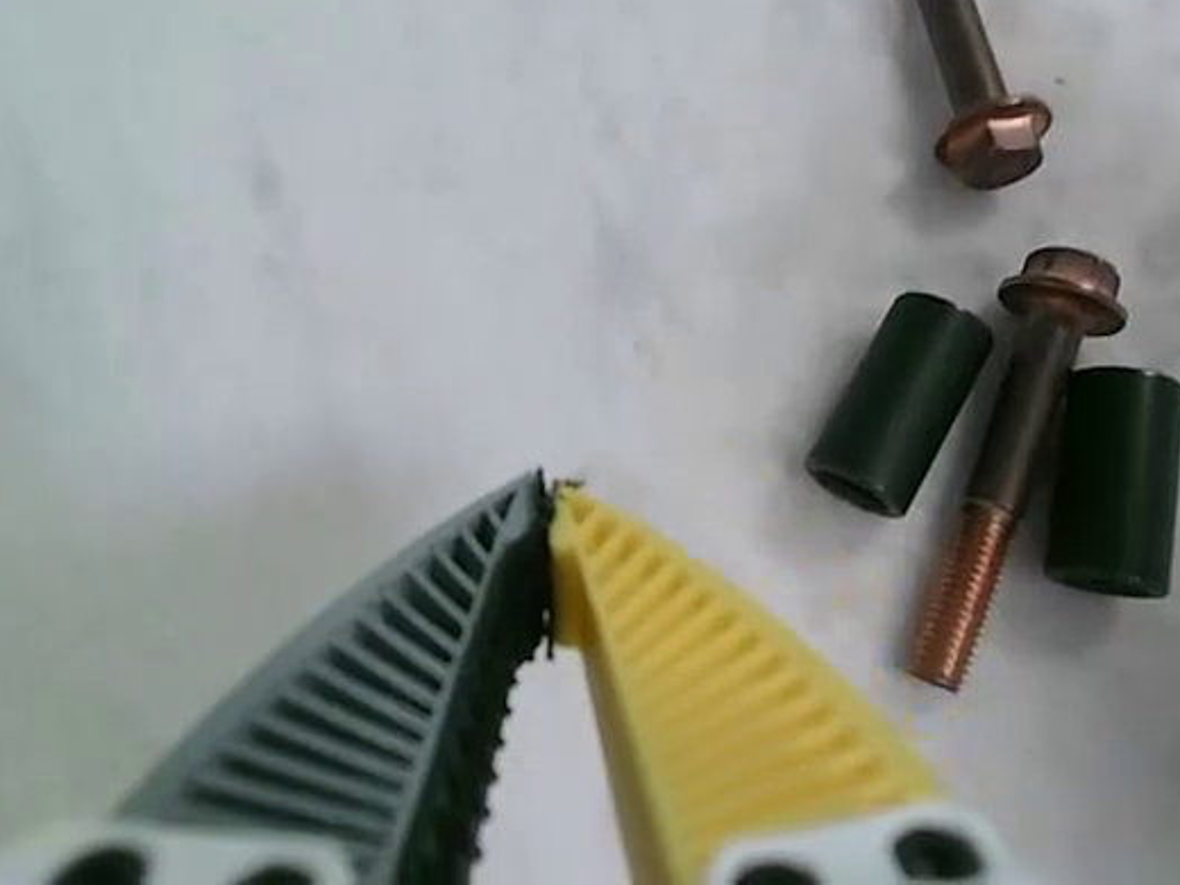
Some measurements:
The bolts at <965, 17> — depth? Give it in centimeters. 19.3 centimeters
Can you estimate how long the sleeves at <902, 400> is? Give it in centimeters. 3.7 centimeters
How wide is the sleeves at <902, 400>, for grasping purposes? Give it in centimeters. 1.7 centimeters
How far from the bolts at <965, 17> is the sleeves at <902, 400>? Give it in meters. 0.079 meters
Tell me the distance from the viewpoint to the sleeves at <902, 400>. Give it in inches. 6.5 inches
